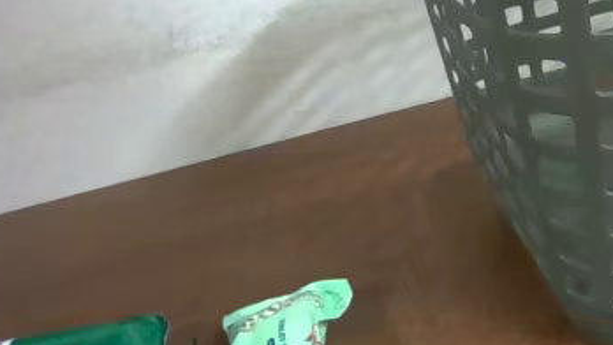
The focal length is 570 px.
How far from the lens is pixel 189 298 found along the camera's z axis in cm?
43.6

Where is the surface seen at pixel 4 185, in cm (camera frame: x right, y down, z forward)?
(-32.4, 1.5, 68.0)

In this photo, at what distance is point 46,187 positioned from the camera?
0.678 meters

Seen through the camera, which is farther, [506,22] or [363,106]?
[363,106]

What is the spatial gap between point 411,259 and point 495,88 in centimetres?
18.8

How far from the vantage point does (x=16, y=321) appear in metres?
0.482

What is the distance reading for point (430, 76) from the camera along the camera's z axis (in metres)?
0.604

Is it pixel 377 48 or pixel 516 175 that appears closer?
pixel 516 175

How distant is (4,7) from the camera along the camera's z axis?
0.589m

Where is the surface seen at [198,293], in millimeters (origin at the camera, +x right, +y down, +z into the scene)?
(-78, 89, 439)

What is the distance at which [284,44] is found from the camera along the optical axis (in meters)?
0.595

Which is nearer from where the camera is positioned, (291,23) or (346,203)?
(346,203)

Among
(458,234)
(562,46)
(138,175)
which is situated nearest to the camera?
(562,46)

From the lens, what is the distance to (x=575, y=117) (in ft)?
0.638

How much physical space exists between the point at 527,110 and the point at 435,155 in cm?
29.6

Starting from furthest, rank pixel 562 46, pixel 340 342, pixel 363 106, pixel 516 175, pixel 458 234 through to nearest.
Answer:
1. pixel 363 106
2. pixel 458 234
3. pixel 340 342
4. pixel 516 175
5. pixel 562 46

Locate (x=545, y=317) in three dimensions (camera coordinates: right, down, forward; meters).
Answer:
(0.135, 0.083, 0.308)

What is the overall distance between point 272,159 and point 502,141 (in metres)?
0.359

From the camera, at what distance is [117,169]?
2.188 feet

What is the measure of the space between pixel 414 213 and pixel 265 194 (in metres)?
0.159

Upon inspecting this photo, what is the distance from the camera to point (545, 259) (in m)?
0.283

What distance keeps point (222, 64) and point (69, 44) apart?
0.146 m

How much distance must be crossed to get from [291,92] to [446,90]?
167 mm
